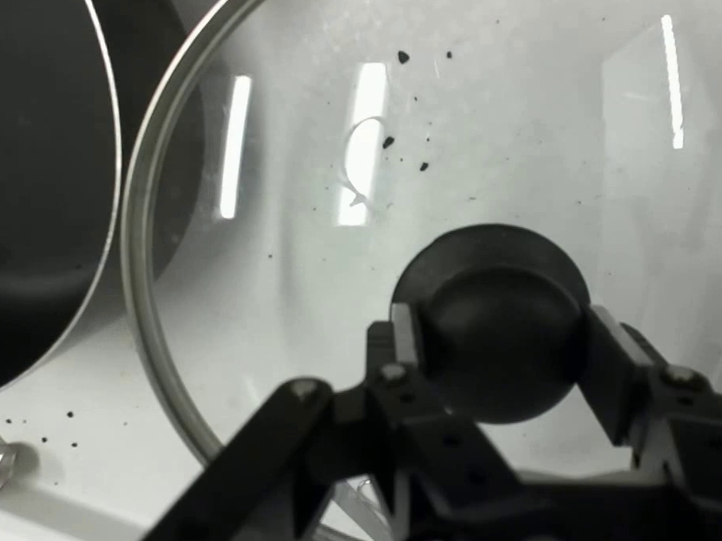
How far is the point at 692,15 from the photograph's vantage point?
258mm

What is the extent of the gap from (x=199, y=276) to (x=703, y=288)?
26.9 cm

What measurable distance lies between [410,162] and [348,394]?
0.635 feet

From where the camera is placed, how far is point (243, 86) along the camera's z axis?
12.06 inches

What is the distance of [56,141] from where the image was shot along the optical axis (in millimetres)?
331

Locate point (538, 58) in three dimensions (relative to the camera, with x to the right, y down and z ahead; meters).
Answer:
(0.085, -0.101, 0.275)

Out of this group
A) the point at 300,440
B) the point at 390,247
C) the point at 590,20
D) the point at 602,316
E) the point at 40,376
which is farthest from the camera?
the point at 40,376

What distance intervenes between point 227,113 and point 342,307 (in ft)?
0.394

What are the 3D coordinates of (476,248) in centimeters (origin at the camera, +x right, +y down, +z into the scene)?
(3.4, -0.7, 17.0)

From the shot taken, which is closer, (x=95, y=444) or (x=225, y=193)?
(x=225, y=193)

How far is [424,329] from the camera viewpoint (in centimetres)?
16.2

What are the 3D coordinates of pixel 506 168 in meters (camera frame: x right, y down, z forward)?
(0.073, -0.051, 0.291)

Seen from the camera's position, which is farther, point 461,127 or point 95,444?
point 95,444

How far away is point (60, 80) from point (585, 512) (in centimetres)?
33.5

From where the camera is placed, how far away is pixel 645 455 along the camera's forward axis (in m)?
0.120

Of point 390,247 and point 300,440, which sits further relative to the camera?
point 390,247

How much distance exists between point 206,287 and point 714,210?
0.888 feet

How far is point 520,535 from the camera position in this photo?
73mm

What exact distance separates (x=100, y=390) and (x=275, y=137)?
19.7 cm

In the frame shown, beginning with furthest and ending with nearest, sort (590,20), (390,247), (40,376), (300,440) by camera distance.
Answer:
(40,376)
(390,247)
(590,20)
(300,440)

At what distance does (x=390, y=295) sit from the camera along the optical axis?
31.8 centimetres

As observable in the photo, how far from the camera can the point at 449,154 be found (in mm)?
294

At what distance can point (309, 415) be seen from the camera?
109 mm
